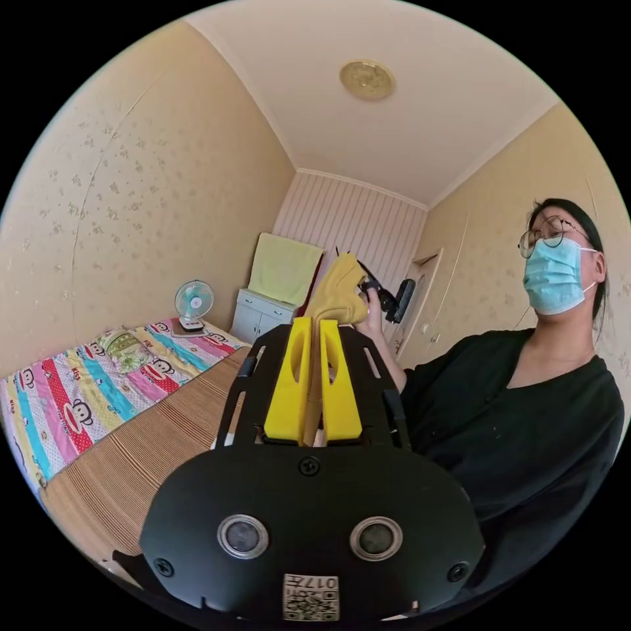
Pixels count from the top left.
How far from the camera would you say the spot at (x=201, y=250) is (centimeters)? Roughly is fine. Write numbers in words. one hundred forty-six centimetres
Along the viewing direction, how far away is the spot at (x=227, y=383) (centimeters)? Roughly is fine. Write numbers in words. one hundred two centimetres
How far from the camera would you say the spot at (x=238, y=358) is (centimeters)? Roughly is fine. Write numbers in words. one hundred thirty centimetres
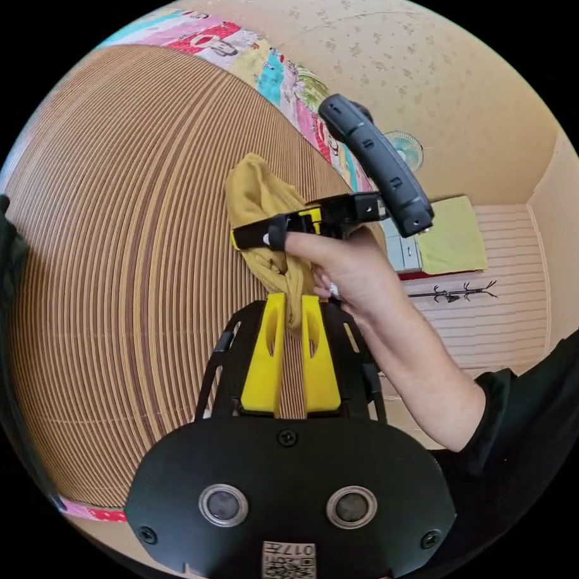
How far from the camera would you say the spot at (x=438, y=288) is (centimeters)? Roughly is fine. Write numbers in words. one hundred sixty-eight centimetres
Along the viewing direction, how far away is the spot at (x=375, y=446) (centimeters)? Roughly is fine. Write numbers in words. four centimetres
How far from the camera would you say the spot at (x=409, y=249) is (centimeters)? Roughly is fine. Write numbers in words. one hundred sixty-three centimetres
